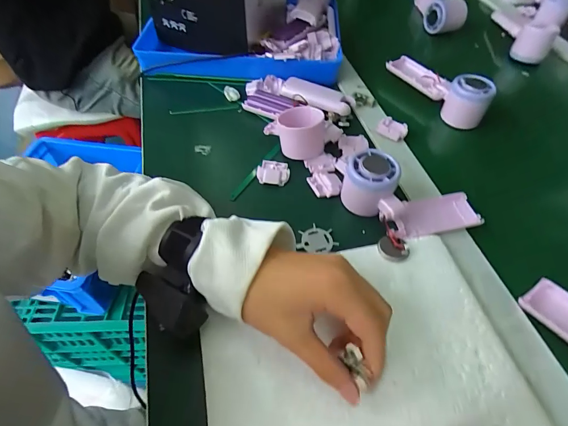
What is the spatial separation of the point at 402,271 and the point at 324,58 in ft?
1.156

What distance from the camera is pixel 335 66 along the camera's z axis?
0.510 m

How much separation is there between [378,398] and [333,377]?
0.051 metres

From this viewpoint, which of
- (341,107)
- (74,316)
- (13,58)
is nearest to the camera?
(341,107)

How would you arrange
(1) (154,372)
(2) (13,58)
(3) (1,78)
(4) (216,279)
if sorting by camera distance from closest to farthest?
(4) (216,279) → (1) (154,372) → (2) (13,58) → (3) (1,78)

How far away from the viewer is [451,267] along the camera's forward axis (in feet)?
1.114

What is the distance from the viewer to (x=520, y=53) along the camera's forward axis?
60.1 cm

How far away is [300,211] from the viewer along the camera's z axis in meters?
0.389

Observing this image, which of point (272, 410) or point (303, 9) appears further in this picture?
point (303, 9)

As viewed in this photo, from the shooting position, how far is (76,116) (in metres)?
0.863

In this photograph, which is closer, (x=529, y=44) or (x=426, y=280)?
(x=426, y=280)

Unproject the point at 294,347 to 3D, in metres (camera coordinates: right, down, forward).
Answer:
(0.007, 0.096, 0.245)

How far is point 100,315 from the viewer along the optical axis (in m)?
0.650

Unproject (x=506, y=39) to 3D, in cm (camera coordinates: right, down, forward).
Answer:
(40.8, -31.7, 63.0)

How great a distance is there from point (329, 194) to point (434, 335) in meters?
0.182

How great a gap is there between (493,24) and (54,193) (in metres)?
0.834

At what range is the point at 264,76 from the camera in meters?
0.512

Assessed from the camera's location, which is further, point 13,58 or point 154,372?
point 13,58

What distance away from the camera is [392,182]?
14.02 inches

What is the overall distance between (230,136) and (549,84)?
1.982 ft

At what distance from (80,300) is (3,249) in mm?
420

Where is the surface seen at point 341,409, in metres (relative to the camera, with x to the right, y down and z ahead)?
(0.042, 0.144, 0.254)

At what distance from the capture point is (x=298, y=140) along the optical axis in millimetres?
444
